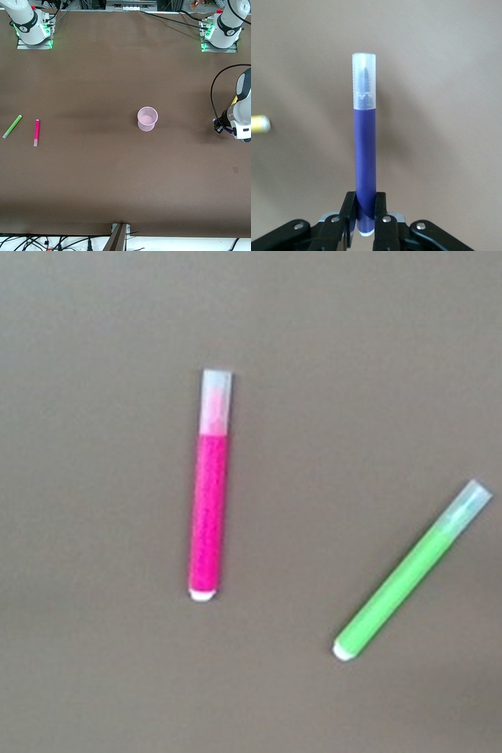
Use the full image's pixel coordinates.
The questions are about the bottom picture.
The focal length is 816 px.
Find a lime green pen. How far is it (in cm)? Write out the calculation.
Position in the image: (412, 571)
Opposite edges: (337, 658), (483, 486)
Size in the image = √((483 − 337)² + (658 − 486)²) = 226 px
True size ≈ 13.4 cm
Depth = focal length × true size / size in the image = 816 × 13.4 / 226 = 48.4 cm
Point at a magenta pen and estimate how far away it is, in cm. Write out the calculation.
Position in the image: (211, 487)
Opposite edges: (202, 600), (217, 370)
Size in the image = √((217 − 202)² + (600 − 370)²) = 230 px
True size ≈ 13.2 cm
Depth = focal length × true size / size in the image = 816 × 13.2 / 230 = 46.8 cm
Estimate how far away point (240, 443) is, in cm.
46.6
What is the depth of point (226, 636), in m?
0.495
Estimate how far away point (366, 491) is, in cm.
47.6
